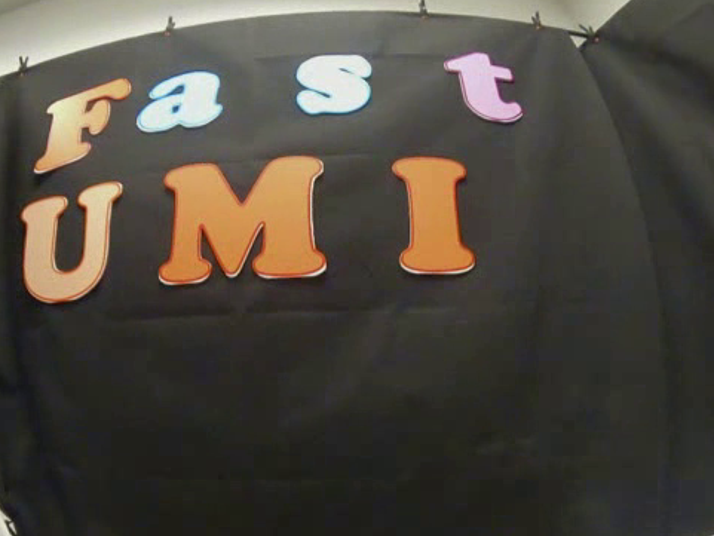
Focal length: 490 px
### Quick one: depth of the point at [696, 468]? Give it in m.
0.908

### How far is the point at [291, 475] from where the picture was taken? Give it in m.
0.965

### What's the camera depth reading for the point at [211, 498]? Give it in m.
0.961

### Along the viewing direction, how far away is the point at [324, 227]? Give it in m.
1.099

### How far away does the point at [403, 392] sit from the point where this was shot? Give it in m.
1.003

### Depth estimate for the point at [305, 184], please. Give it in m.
1.127

